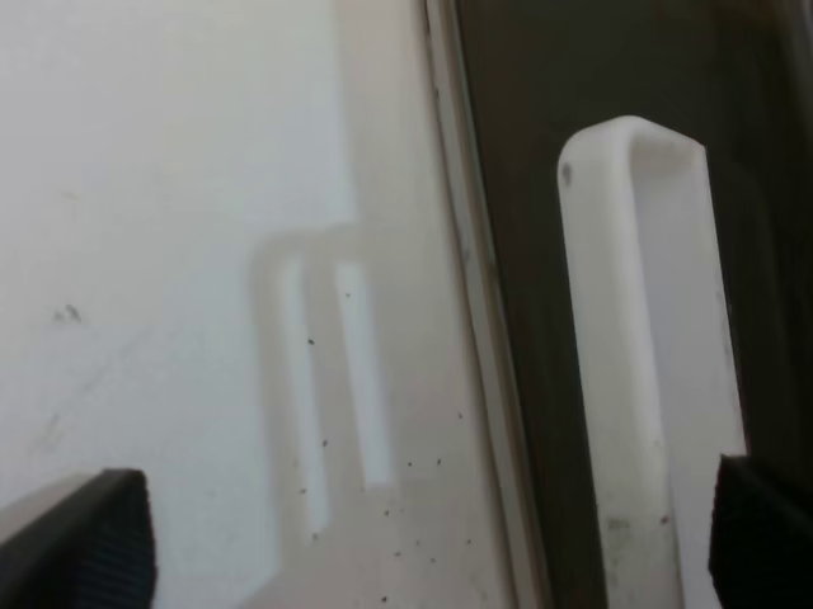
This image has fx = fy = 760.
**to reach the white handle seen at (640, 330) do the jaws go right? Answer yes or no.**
Yes.

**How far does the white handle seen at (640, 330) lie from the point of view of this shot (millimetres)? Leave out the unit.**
122

